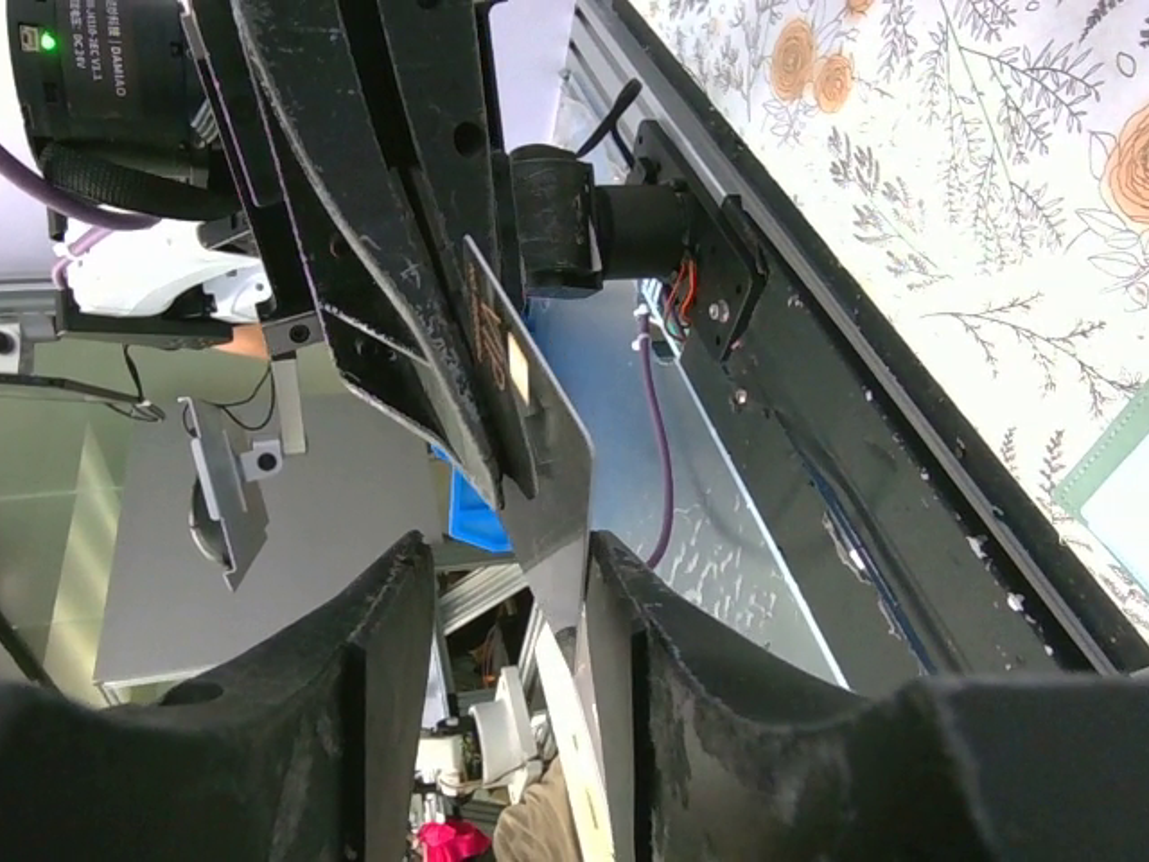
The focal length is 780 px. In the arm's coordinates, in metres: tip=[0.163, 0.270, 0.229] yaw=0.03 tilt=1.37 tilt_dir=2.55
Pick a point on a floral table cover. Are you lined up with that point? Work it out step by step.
Floral table cover: pixel (1011, 144)
Going straight down, the gripper lands at: (553, 531)
Error right in the picture: about -0.118 m (measured parallel to the ground, though from here the point appears right of the landing spot)
Error up in the picture: about 0.086 m
Picture right, in the arm's axes = (cos(yaw), sin(yaw)) = (cos(0.03), sin(0.03)) = (1.000, 0.030)
Picture up, in the arm's axes = (-sin(yaw), cos(yaw)) = (-0.030, 1.000)
Move = error right * picture right + error up * picture up = -0.118 * (1.000, 0.030) + 0.086 * (-0.030, 1.000) = (-0.121, 0.082) m
Target = tip + move = (0.163, 0.270) + (-0.121, 0.082) = (0.042, 0.352) m
Length of the move = sqrt((-0.121)^2 + 0.082^2) = 0.146 m
Lined up (within 0.02 m)? 0.146 >= 0.02, so no
